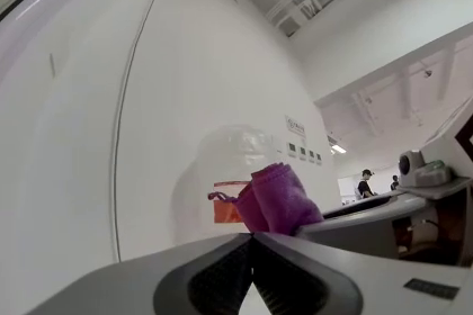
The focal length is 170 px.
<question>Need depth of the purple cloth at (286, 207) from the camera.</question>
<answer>13.0 centimetres</answer>
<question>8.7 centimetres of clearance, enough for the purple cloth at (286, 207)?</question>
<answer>Yes</answer>
